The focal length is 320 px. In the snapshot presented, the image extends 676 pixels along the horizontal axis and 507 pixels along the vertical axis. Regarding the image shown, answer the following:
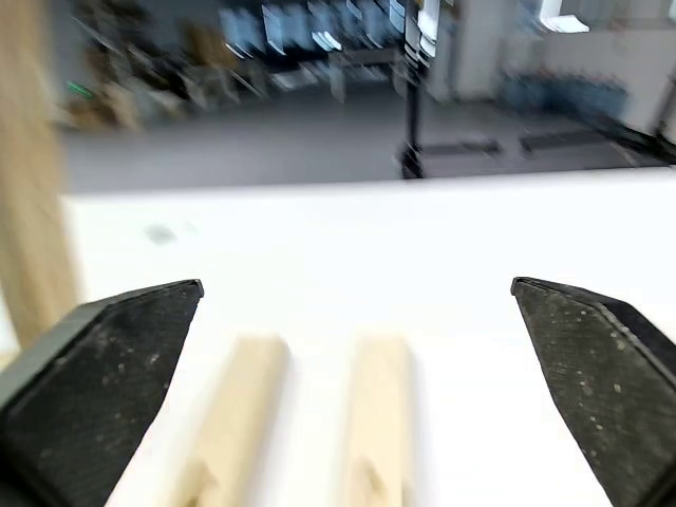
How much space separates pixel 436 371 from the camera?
0.216 metres

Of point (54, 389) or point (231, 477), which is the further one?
point (231, 477)

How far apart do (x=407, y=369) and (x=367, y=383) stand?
0.030 metres

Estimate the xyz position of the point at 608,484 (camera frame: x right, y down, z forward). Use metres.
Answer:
(0.050, 0.042, 0.061)

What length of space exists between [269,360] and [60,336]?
161mm

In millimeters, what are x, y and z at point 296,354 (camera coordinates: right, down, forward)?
(-41, 64, 239)

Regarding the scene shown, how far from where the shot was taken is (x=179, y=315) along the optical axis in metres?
0.084

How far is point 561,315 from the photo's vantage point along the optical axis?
76mm

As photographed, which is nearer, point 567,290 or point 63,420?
point 63,420

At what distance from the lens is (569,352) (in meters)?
0.073

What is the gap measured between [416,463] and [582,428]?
12.5 centimetres

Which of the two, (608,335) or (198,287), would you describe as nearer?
(608,335)

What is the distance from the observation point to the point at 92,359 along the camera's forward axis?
0.189ft

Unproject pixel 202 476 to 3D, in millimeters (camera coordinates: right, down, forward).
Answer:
(-76, 107, 165)

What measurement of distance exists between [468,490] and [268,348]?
0.459 feet

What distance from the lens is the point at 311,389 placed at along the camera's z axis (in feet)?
0.701

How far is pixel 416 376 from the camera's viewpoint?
215 mm

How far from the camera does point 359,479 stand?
0.165 meters

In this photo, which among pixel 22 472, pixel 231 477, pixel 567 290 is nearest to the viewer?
pixel 22 472

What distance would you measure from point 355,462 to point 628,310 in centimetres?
15.2

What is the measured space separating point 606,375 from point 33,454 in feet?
0.318

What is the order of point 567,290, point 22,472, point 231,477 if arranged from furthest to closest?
point 231,477
point 567,290
point 22,472

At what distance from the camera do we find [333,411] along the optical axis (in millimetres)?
200
